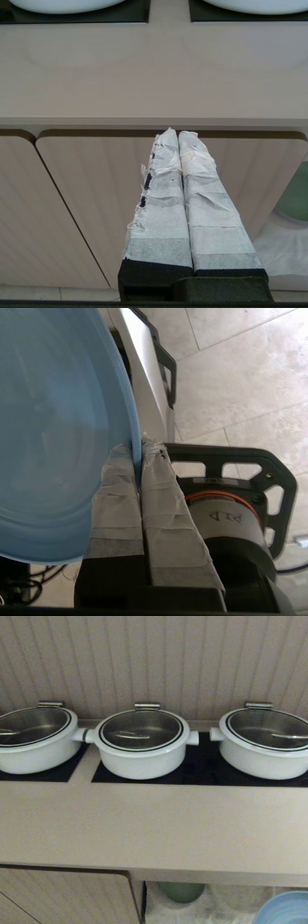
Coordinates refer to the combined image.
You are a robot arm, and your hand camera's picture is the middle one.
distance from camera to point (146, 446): 5.0 in
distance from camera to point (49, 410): 6.2 in
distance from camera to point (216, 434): 48.2 in
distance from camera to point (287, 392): 43.6 in
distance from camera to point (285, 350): 40.4 in
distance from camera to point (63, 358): 5.2 in
